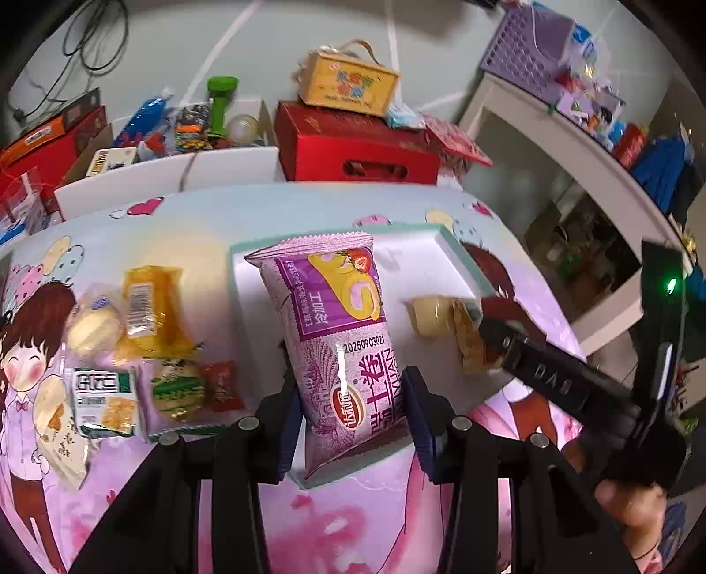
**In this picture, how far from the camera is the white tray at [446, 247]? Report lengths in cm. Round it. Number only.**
37

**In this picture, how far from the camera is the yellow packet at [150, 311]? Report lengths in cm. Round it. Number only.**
17

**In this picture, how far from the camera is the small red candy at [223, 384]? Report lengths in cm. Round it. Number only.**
19

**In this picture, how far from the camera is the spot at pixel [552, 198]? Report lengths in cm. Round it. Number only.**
123

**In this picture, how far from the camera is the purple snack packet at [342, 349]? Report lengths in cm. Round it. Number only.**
10

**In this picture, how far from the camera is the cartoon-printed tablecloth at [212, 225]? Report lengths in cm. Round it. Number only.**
29

